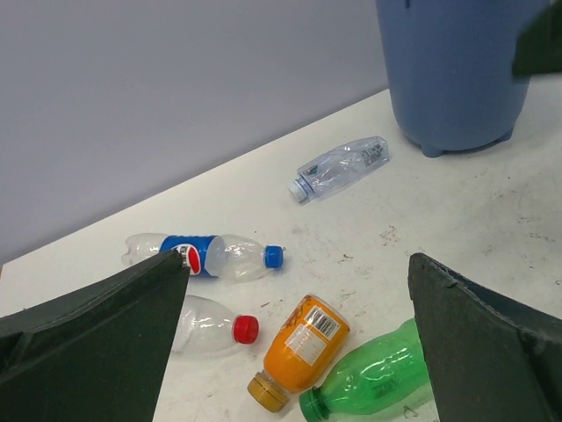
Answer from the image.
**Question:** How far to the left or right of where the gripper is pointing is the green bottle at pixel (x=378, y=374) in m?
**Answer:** 0.072 m right.

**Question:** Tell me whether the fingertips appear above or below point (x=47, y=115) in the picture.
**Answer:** Below.

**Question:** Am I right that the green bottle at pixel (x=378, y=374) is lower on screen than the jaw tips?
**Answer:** Yes.

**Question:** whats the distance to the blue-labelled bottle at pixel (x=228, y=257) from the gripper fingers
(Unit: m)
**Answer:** 0.384 m.

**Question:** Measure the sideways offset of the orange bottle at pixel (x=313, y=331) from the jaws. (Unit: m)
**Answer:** 0.010 m right.

